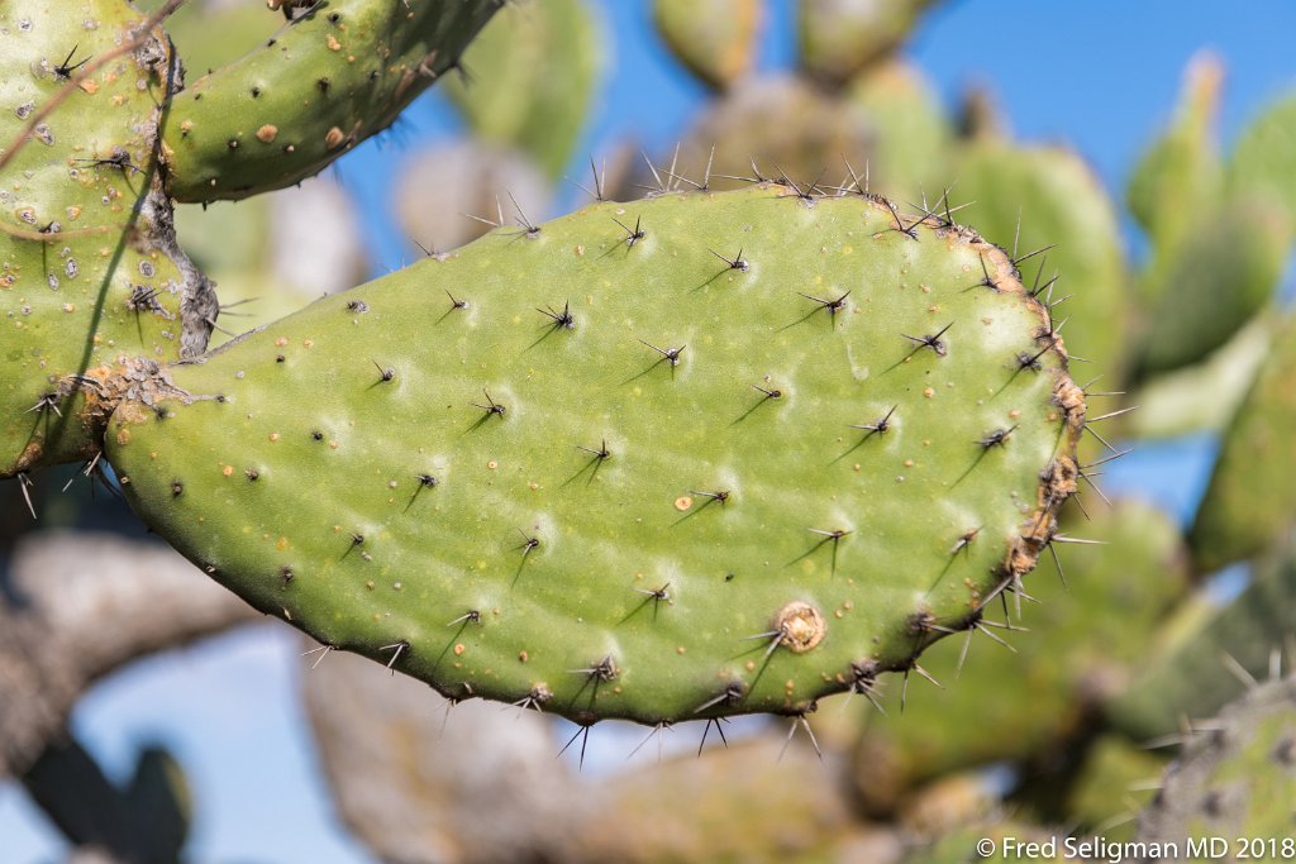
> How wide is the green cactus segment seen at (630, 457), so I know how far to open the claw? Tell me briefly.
Best guess: 157mm.
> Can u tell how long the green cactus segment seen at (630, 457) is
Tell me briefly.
Around 290mm long.
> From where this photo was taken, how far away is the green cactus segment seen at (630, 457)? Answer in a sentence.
It's 575mm away.
